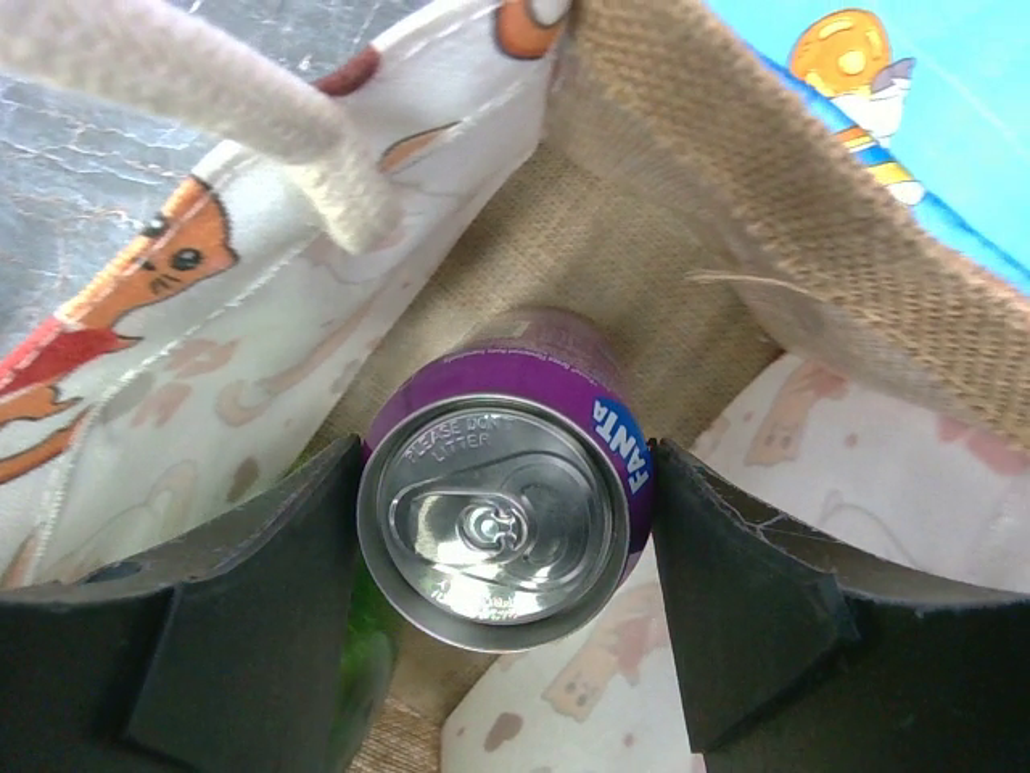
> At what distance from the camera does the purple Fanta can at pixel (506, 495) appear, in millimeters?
118
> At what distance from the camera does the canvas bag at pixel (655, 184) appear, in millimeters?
126
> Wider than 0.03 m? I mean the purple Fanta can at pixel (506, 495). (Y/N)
Y.
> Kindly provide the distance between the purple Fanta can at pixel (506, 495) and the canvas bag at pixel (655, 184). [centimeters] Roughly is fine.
7
